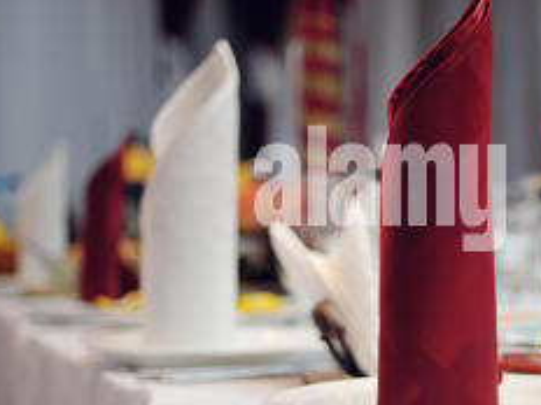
The real-world length of the white folded napkin at (194,210) comes to approximately 25.1 cm.
From the lens, the red folded napkin at (437,252) is about 88.4 cm away.
The real width of the white folded napkin at (194,210) is roughly 7.7 cm.
